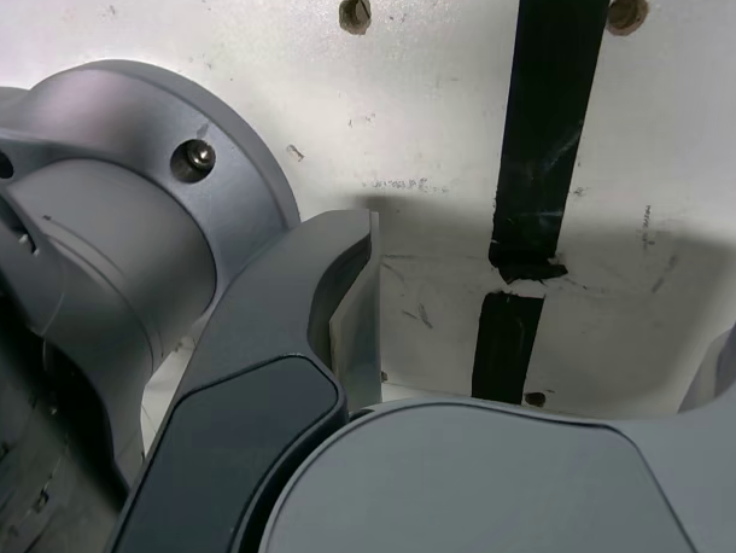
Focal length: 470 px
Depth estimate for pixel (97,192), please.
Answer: 5.0 inches.
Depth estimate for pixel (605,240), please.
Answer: 5.4 inches.
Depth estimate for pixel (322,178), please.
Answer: 5.7 inches.
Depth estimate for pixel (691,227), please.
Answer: 5.1 inches.
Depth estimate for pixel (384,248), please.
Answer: 6.1 inches.
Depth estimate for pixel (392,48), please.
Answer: 4.7 inches.
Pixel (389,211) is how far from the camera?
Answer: 5.8 inches.
